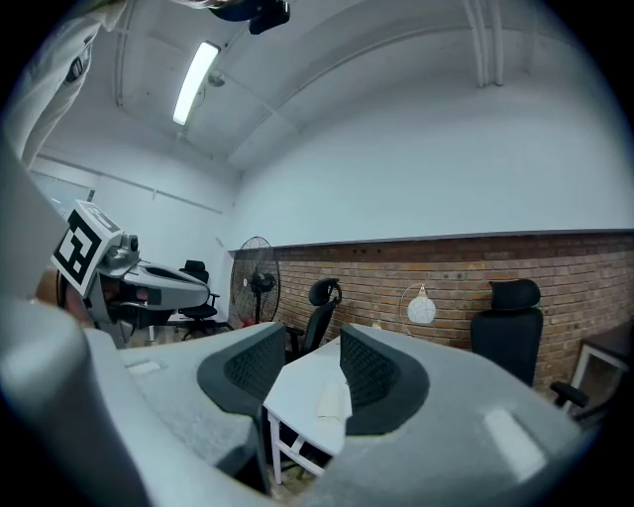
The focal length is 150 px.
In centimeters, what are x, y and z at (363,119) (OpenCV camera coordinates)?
(46.9, -129.8, 115.3)

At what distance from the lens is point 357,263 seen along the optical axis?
1.15 meters

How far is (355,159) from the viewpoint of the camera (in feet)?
3.76

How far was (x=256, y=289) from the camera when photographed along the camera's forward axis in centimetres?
123.4

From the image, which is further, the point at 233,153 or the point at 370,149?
the point at 233,153

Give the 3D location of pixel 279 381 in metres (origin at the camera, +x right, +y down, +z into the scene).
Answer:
(-0.134, 0.494, 0.458)

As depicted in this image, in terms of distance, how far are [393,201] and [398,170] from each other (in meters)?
0.25

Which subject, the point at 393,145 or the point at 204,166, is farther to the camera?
the point at 204,166

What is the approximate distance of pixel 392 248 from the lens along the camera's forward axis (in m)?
1.00

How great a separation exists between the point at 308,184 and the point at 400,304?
1.34 metres

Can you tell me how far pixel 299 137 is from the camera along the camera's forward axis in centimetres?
175.8

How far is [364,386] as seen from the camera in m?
0.07

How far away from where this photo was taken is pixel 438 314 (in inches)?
29.23

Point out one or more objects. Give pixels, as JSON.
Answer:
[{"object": "case", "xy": [333, 400]}]

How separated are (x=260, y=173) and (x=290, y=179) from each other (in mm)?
978

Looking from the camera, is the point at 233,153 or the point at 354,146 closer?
the point at 354,146

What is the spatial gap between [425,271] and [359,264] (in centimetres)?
47.8

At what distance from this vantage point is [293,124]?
65.92 inches
